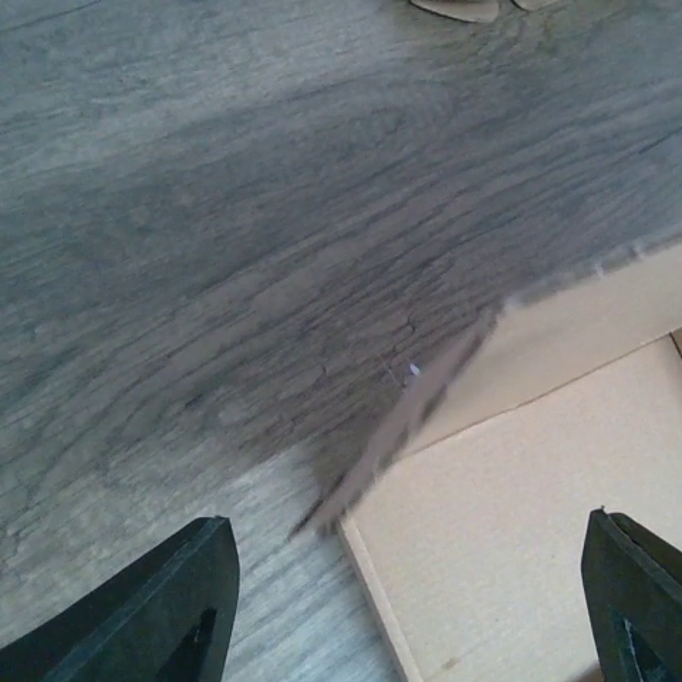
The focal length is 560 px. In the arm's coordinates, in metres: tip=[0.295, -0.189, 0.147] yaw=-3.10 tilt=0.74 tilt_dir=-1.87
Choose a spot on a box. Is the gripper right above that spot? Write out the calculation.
Box: pixel (603, 391)
Spot straight below the gripper: (313, 517)
Gap right in the image ≈ 0.140 m
Gap up in the image ≈ 0.056 m
Image right, in the arm's axes = (cos(yaw), sin(yaw)) = (cos(-3.10), sin(-3.10)) = (-0.999, -0.042)
Image up, in the arm's axes = (-sin(yaw), cos(yaw)) = (0.042, -0.999)
Move = gap right × image right + gap up × image up = 0.140 × (-0.999, -0.042) + 0.056 × (0.042, -0.999) = (-0.138, -0.062) m
Target = tip + move = (0.295, -0.189) + (-0.138, -0.062) = (0.157, -0.251) m
Length of the move = √((-0.138)² + (-0.062)²) = 0.151 m
Lined up (within 0.02 m)? 0.151 ≥ 0.02, so no
